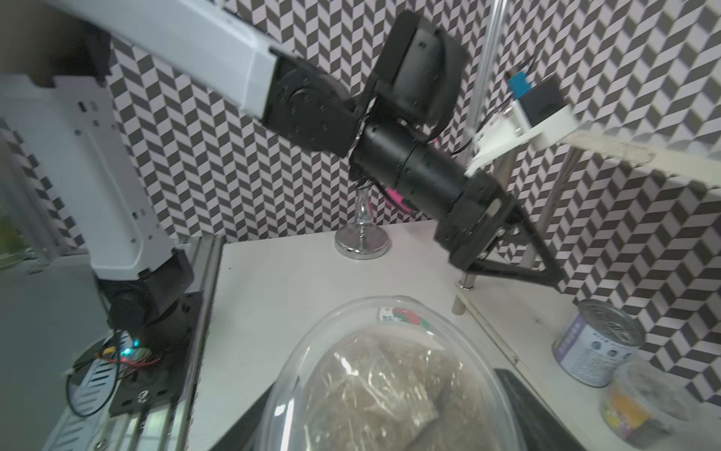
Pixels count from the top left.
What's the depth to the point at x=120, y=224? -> It's 0.283 m away.
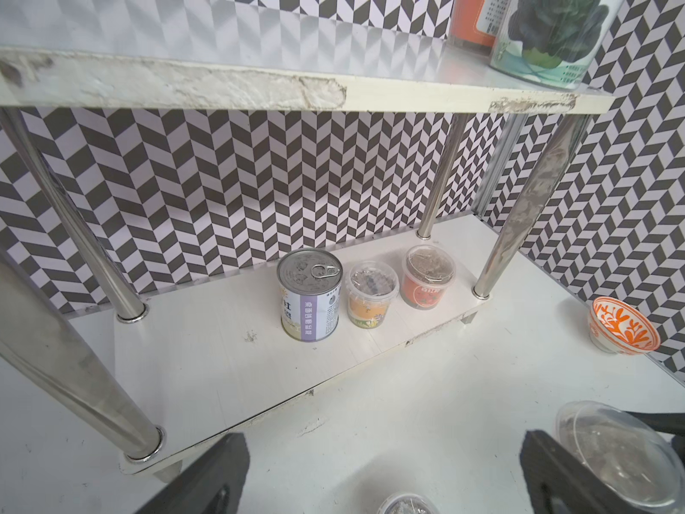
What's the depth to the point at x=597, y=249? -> It's 0.588 m away.
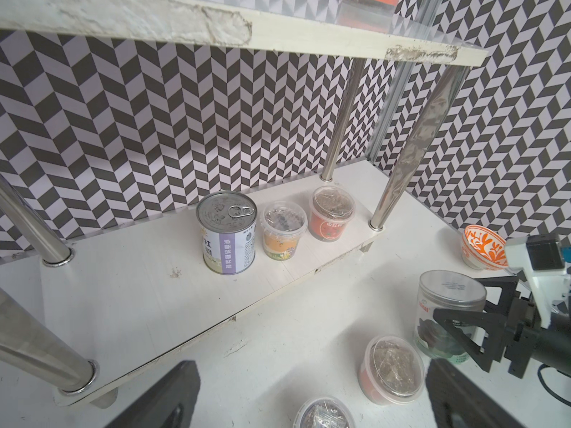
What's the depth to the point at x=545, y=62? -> It's 0.468 m away.
